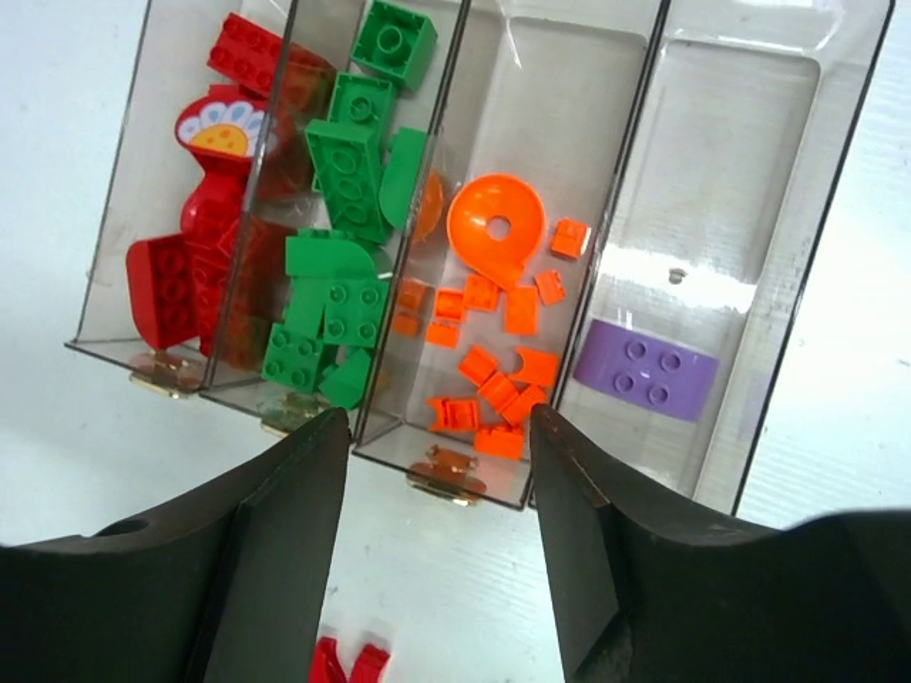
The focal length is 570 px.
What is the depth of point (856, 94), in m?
0.25
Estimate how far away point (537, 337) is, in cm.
28.8
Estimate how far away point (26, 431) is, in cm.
36.9
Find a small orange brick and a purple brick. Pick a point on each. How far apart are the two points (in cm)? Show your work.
Small orange brick: at (551, 292), depth ≈ 27.8 cm
Purple brick: at (649, 373), depth ≈ 25.7 cm
Gap in the image plane ≈ 5.7 cm
Depth gap = 27.8 − 25.7 = 2.1 cm
Total distance = √(gap in the image plane² + depth gap²) = √(5.7² + 2.1²) = 6.1 cm
